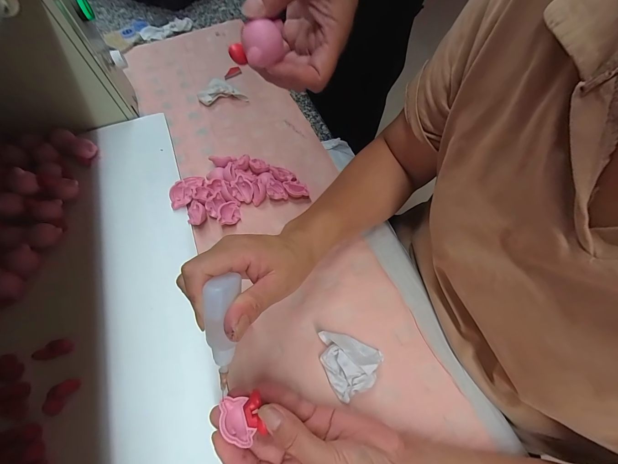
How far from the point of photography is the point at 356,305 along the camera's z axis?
12.61 inches

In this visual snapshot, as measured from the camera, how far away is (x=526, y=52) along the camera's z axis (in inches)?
7.08

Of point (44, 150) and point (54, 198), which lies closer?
point (54, 198)

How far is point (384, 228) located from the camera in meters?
0.368

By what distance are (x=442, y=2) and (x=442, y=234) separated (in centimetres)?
45.8

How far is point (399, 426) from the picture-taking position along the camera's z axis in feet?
0.869

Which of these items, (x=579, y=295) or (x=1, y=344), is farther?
(x=1, y=344)

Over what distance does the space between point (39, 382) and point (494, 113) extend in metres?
0.476

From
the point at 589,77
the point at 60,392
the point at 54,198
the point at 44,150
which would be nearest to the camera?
the point at 589,77

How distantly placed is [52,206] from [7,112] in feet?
0.524

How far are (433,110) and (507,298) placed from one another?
174 mm

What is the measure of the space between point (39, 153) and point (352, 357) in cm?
50.9

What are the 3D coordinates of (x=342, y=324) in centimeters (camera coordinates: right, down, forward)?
(3.6, 10.2, 31.2)

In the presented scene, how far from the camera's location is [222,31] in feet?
1.998

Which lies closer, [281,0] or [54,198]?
[281,0]

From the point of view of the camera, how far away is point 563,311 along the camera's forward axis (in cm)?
19.0

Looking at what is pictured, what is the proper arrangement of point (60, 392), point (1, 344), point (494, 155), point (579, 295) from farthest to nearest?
1. point (1, 344)
2. point (60, 392)
3. point (494, 155)
4. point (579, 295)

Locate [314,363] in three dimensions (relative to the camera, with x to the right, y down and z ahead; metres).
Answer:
(0.006, 0.138, 0.298)

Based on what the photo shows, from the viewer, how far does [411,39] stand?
510 millimetres

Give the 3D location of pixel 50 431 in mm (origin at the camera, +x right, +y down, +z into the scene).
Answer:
(-239, 185, 262)

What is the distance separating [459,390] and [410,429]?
0.063 meters

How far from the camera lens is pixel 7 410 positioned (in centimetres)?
27.1

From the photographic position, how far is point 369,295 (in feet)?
1.065
